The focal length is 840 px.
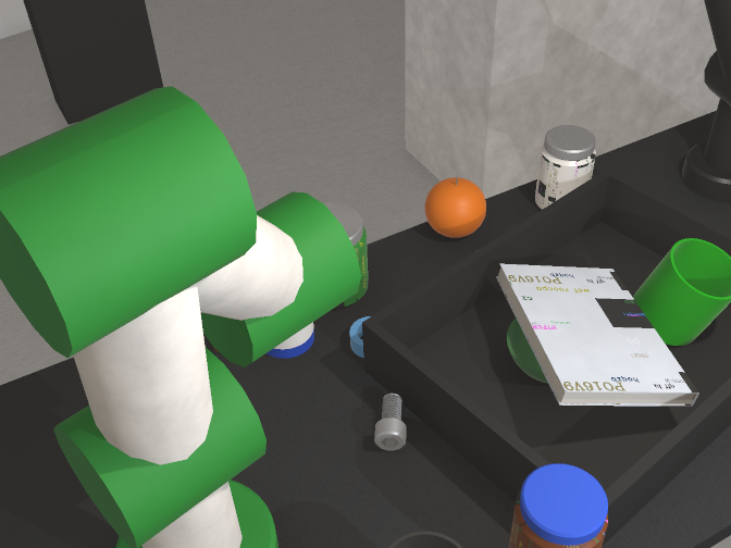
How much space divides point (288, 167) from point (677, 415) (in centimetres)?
179.6

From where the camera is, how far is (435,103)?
228.4 cm

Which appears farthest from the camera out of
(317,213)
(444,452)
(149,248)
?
(444,452)

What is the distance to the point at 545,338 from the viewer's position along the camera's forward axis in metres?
0.833

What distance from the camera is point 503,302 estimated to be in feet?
3.224

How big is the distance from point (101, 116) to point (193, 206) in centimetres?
6.9

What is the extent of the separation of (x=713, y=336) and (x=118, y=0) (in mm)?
2188

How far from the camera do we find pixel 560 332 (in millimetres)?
847

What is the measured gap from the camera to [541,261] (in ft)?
3.391

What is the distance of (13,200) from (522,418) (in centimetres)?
59.7

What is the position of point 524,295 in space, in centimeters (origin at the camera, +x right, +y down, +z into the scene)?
(16.8, 2.2, 89.1)

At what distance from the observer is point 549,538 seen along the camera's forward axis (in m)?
0.632

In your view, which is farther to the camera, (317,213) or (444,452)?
(444,452)

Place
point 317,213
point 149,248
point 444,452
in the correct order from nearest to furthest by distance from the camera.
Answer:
point 149,248 → point 317,213 → point 444,452

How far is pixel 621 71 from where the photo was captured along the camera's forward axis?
2216 millimetres

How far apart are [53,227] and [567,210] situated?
2.408 ft

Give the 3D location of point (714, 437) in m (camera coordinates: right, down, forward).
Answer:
(0.342, 0.160, 0.827)

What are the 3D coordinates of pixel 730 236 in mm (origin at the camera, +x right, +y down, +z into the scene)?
(409, -42, 946)

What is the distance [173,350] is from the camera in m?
0.500

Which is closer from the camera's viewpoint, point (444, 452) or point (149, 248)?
point (149, 248)

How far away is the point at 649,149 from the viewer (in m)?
1.208

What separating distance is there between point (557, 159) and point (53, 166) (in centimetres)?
75.6
